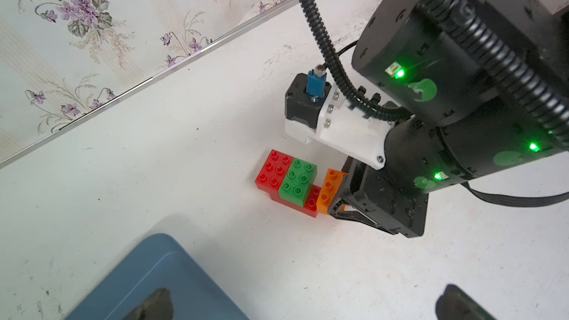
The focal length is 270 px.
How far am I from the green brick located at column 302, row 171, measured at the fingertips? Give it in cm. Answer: 23.9 cm
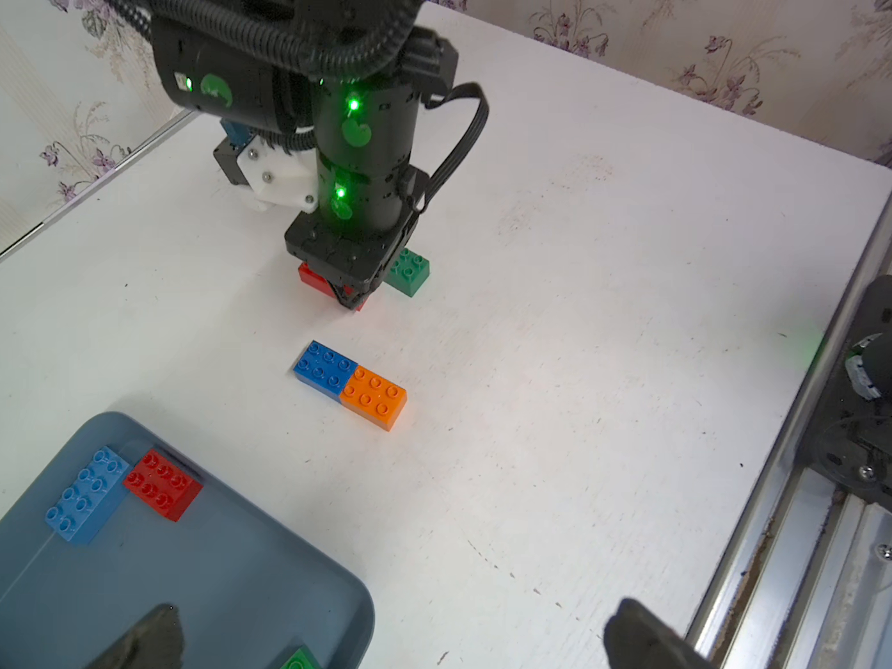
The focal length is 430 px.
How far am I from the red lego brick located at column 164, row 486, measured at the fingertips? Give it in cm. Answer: 30.5 cm
